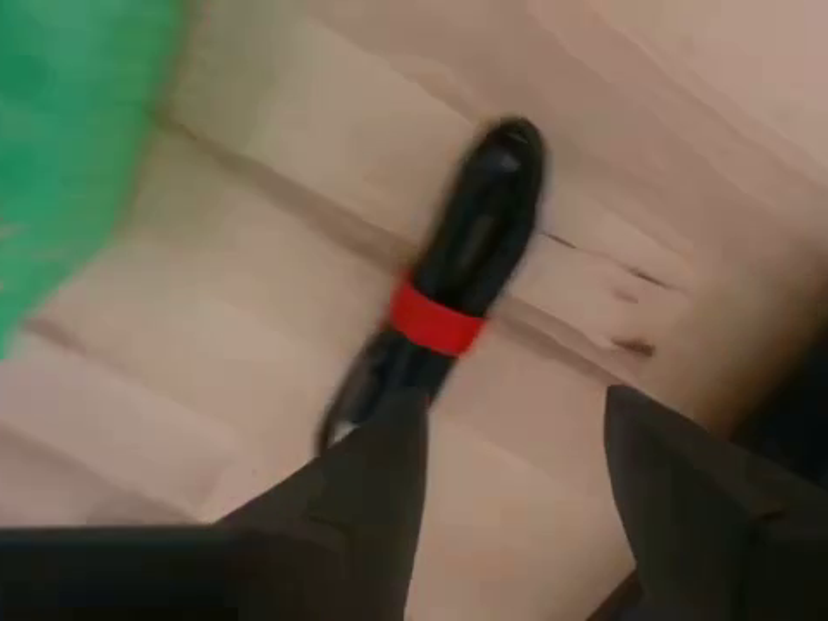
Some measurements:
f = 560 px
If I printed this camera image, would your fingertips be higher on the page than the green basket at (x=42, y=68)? No
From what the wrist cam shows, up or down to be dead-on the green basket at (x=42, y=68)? Up
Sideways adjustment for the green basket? 13.0 cm to the left
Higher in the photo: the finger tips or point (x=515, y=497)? The finger tips
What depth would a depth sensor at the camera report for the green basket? ~15.5 cm
